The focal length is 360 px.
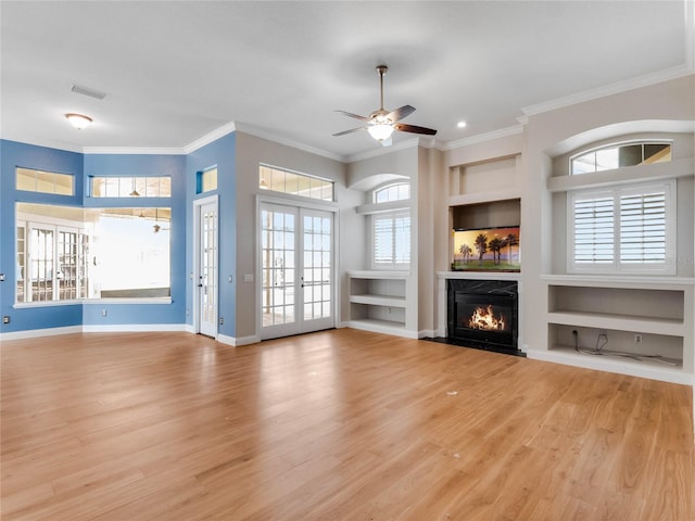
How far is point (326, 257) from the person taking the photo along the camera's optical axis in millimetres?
7203

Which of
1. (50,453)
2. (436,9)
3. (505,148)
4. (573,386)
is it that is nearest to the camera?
(50,453)

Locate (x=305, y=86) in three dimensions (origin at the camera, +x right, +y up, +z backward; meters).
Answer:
(-0.51, 2.13, -4.44)

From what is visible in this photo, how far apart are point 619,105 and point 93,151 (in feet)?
27.7

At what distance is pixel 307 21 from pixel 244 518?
3.69 m

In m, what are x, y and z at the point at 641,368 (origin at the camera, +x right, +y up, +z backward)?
(3.39, -1.25, -4.20)

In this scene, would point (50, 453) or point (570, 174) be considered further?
point (570, 174)

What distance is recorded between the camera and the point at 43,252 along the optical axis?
6.50 metres

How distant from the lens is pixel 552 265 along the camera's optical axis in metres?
5.26

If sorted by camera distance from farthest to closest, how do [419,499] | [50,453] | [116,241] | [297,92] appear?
[116,241] → [297,92] → [50,453] → [419,499]

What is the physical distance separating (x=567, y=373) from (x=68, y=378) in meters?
5.77

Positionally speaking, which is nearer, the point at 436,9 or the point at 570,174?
the point at 436,9

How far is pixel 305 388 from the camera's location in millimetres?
3812

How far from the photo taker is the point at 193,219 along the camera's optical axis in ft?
22.2

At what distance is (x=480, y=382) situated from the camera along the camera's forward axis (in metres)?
4.00

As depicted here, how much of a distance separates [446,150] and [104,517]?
6503 mm

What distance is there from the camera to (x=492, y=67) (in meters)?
3.99

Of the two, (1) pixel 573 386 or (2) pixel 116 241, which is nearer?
(1) pixel 573 386

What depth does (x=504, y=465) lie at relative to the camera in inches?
93.9

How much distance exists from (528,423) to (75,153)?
327 inches

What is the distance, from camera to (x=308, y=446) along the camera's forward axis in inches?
103

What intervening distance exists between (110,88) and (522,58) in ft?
15.7

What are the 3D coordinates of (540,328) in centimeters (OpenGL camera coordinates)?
(263, -93, -496)
